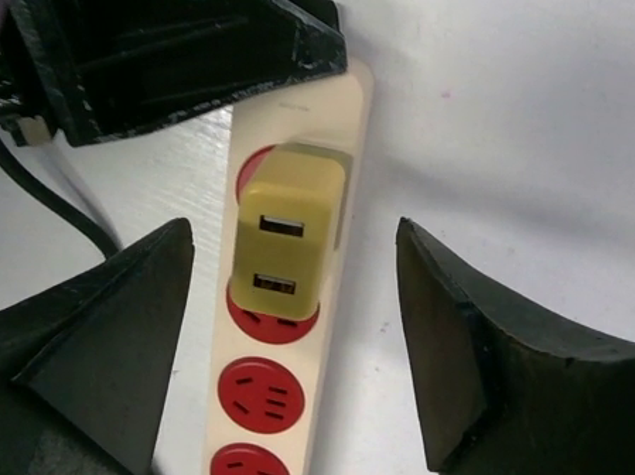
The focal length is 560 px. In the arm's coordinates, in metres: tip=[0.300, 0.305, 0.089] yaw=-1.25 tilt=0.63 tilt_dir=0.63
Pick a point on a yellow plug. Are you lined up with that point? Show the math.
Yellow plug: at (292, 201)
Spot straight below the gripper: (303, 214)
Offset right in the image ≈ -0.004 m
Offset up in the image ≈ 0.004 m
Image right, in the arm's axes = (cos(yaw), sin(yaw)) = (cos(-1.25), sin(-1.25)) = (0.315, -0.949)
Image up, in the arm's axes = (-sin(yaw), cos(yaw)) = (0.949, 0.315)
Move = offset right × image right + offset up × image up = -0.004 × (0.315, -0.949) + 0.004 × (0.949, 0.315) = (0.003, 0.005) m
New position = tip + move = (0.300, 0.305) + (0.003, 0.005) = (0.303, 0.310) m
Distance to move = √(0.003² + 0.005²) = 0.006 m
Lined up (within 0.02 m)? 0.006 < 0.02, so yes
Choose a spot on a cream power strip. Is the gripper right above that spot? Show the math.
Cream power strip: at (269, 358)
Spot straight below the gripper: (303, 214)
Offset right in the image ≈ -0.023 m
Offset up in the image ≈ -0.077 m
Image right, in the arm's axes = (cos(yaw), sin(yaw)) = (cos(-1.25), sin(-1.25)) = (0.315, -0.949)
Image up, in the arm's axes = (-sin(yaw), cos(yaw)) = (0.949, 0.315)
Move = offset right × image right + offset up × image up = -0.023 × (0.315, -0.949) + (-0.077) × (0.949, 0.315) = (-0.080, -0.002) m
New position = tip + move = (0.300, 0.305) + (-0.080, -0.002) = (0.220, 0.303) m
Distance to move = √((-0.080)² + (-0.002)²) = 0.080 m
Lined up (within 0.02 m)? 0.080 ≥ 0.02, so no
